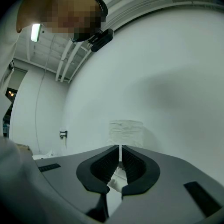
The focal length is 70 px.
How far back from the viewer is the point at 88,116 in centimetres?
44.7

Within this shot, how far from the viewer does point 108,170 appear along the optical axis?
77mm

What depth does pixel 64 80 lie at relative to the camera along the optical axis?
5.523 feet

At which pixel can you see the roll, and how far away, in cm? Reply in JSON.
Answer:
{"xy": [126, 133], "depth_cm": 14.1}

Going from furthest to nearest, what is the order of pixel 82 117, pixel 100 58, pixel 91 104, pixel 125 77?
pixel 100 58 → pixel 82 117 → pixel 91 104 → pixel 125 77

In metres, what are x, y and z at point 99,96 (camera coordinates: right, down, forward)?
(-0.074, -0.097, 0.398)

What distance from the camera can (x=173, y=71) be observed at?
141 millimetres

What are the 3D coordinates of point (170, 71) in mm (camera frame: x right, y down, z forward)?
(190, -141, 150)

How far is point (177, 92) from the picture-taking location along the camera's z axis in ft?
0.432

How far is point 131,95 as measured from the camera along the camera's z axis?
0.244 m

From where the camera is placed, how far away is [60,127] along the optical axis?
5.185ft

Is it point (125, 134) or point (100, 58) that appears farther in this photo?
point (100, 58)

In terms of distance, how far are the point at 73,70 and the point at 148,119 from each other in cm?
220.3

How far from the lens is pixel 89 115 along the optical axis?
44.0 cm

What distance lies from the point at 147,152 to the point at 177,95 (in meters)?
0.182

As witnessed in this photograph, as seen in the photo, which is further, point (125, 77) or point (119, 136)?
point (125, 77)

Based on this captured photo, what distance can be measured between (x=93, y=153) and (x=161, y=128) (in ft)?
0.578

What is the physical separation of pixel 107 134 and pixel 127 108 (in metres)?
0.148
